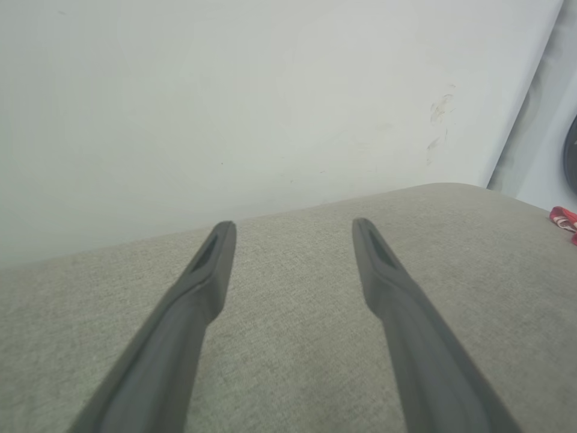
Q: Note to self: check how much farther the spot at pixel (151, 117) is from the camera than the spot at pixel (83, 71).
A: The spot at pixel (151, 117) is 2.1 inches farther back.
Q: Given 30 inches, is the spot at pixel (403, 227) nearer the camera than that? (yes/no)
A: Yes.
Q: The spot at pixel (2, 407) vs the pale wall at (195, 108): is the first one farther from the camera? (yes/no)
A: No.
